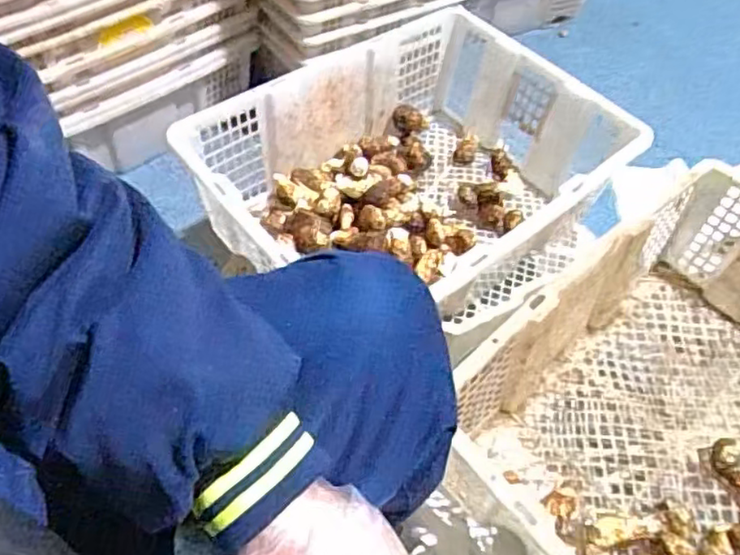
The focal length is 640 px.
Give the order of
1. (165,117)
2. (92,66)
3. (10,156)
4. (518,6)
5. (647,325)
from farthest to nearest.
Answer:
(518,6) > (165,117) > (92,66) > (647,325) > (10,156)

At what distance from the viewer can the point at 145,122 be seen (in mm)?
1024

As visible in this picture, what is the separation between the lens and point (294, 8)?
97.7 cm

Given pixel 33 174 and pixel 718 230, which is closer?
pixel 33 174

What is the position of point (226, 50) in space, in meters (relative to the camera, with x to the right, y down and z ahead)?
(-0.243, -0.385, 1.063)

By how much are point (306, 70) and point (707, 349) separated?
0.586 metres

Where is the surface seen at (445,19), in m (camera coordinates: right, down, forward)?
(0.108, -0.372, 0.895)

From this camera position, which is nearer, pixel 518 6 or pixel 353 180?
pixel 353 180

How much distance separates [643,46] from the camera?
140.8cm

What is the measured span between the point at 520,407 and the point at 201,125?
47.5 centimetres

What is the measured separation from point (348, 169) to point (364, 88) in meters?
0.142

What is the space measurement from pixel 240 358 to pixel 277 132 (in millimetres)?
540

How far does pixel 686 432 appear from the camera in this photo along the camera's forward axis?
0.684 meters

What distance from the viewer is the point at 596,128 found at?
2.556ft

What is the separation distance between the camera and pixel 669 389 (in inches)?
28.48

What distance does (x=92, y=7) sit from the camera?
0.856 m

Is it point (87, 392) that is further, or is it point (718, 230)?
point (718, 230)

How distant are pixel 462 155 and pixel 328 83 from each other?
0.736ft

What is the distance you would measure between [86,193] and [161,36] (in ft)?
2.442

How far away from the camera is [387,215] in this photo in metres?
0.775

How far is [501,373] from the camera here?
0.627 metres

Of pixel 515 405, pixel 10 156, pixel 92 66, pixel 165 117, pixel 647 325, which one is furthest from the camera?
pixel 165 117

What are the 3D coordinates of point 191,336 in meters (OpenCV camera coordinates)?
(-0.086, 0.028, 0.316)
